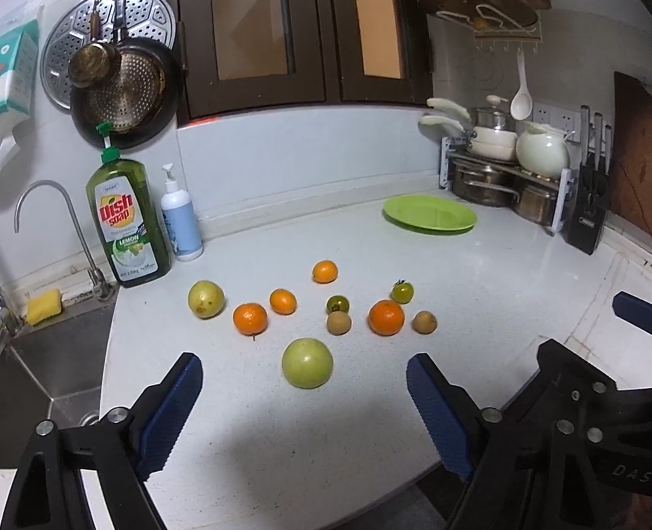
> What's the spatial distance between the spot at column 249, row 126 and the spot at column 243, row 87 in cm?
approximately 12.0 centimetres
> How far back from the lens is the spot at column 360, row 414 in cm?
approximately 24.0 centimetres
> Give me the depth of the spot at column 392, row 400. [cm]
approximately 25.1 centimetres
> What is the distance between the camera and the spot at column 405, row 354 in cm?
approximately 30.2 centimetres
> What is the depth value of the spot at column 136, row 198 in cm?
approximately 39.0 centimetres
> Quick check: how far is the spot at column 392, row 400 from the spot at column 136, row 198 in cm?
approximately 46.3 centimetres
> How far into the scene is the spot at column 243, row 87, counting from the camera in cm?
approximately 55.5 centimetres
